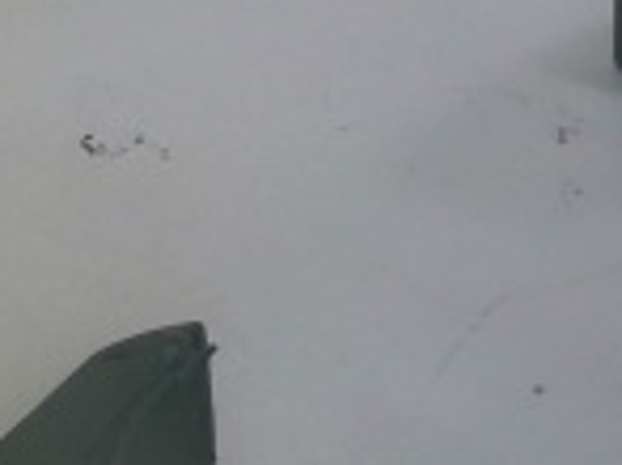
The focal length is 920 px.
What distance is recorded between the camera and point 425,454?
0.163 m

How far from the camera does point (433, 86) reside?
0.863 feet

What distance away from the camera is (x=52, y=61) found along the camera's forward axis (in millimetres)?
319

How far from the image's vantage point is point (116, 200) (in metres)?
0.248

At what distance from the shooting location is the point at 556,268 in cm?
19.4

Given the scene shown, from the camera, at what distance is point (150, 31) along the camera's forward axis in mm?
324

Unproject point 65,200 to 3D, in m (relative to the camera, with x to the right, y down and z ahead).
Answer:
(-0.062, -0.007, 0.252)

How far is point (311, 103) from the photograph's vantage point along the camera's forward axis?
0.269m

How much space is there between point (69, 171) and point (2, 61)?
8.1 cm

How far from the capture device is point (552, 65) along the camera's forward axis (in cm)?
25.9

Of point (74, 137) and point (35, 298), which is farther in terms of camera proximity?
point (74, 137)

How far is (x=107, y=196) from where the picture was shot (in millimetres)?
251

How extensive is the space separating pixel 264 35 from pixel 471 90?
8.1cm

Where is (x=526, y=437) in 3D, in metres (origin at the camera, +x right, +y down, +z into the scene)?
(0.039, 0.037, 0.161)

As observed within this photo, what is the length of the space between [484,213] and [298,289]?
0.154 ft

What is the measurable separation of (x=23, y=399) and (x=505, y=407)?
0.323 feet

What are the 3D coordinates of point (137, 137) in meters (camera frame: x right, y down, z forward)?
(-0.047, -0.026, 0.271)

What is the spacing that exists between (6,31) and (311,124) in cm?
13.8

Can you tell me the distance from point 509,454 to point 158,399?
9.2cm
